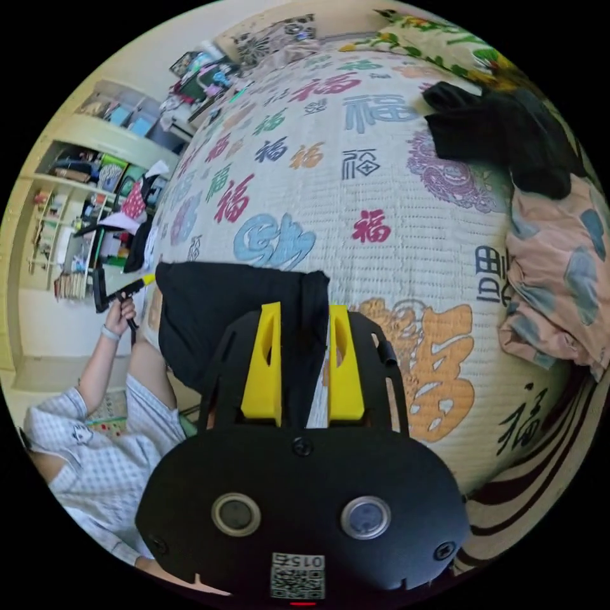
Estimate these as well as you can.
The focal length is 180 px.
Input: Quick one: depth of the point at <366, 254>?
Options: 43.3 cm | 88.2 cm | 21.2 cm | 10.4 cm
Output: 21.2 cm
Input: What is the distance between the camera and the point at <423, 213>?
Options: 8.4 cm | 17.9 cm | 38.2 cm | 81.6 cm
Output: 17.9 cm
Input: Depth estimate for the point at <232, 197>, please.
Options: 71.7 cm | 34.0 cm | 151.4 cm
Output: 34.0 cm
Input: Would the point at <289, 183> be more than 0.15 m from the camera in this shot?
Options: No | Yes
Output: Yes
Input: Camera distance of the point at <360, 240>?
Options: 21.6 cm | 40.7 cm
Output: 21.6 cm
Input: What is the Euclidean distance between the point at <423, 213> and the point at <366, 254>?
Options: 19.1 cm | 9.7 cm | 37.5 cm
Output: 9.7 cm
